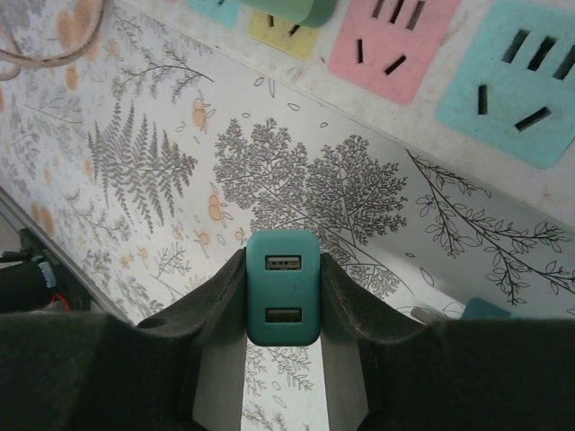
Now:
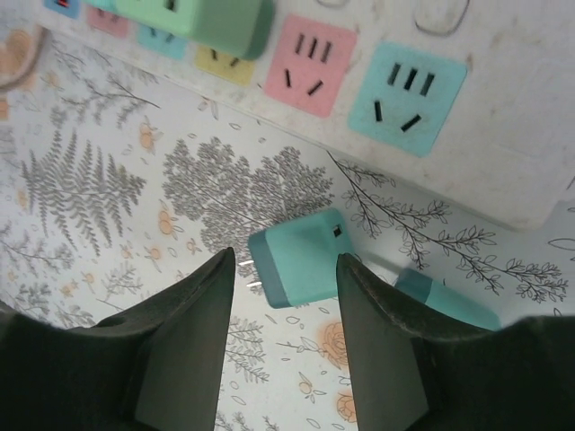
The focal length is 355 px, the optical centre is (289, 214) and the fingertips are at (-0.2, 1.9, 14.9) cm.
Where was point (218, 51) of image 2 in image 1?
[276, 16]
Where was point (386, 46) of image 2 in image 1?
[507, 3]
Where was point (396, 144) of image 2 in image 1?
[505, 147]
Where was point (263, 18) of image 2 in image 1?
out of view
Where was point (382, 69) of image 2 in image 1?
[496, 39]
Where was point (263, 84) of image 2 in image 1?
[328, 59]
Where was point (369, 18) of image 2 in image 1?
out of view
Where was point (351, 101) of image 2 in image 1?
[444, 84]
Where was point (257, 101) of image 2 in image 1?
[318, 79]
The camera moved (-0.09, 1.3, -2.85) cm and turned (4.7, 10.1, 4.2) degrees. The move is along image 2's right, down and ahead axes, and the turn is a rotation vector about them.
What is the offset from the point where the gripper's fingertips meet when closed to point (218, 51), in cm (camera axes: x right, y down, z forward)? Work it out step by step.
In image 1: (276, 16)
Lens distortion: small
Corrected for the turn = (276, 16) rotated by (-4.7, -10.1, -4.2) degrees = (201, 52)
Parallax in x = 201 − 218 = -17 px
Pixels from centre = 201 − 289 = -88 px
Depth = (focal length × move right − pixels from centre × move ahead) ÷ parallax = (355 × (-0.09) − (-88) × (-2.85)) ÷ (-17) = (-31.95 − 250.8) ÷ (-17) = -282.75 ÷ (-17) = 16.6 cm
Right of the camera = (x − centre x) × depth ÷ focal length = (218 − 289) × 16.6 ÷ 355 = -3.3 cm
Down from the camera = (y − centre y) × depth ÷ focal length = (51 − 214) × 16.6 ÷ 355 = -7.6 cm
From the fingertips = (right, down, depth) − fingertips = (-3.3, -7.6, 16.6) − (-0.2, 1.9, 14.9) = (-3.1, -9.5, 1.7) cm
Is that point where the fingertips would close? no
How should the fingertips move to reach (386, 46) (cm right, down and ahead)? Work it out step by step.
In image 1: (507, 3)
Lens distortion: small
Corrected for the turn = (507, 3) rotated by (-4.7, -10.1, -4.2) degrees = (409, 44)
Parallax in x = 409 − 386 = 23 px
Pixels from centre = 409 − 289 = 120 px
Depth = (focal length × move right − pixels from centre × move ahead) ÷ parallax = (355 × (-0.09) − 120 × (-2.85)) ÷ 23 = (-31.95 − (-342)) ÷ 23 = 310.05 ÷ 23 = 13.5 cm
Right of the camera = (x − centre x) × depth ÷ focal length = (386 − 289) × 13.5 ÷ 355 = 3.7 cm
Down from the camera = (y − centre y) × depth ÷ focal length = (46 − 214) × 13.5 ÷ 355 = -6.4 cm
From the fingertips = (right, down, depth) − fingertips = (3.7, -6.4, 13.5) − (-0.2, 1.9, 14.9) = (3.9, -8.3, -1.4) cm
Is that point where the fingertips would close? no
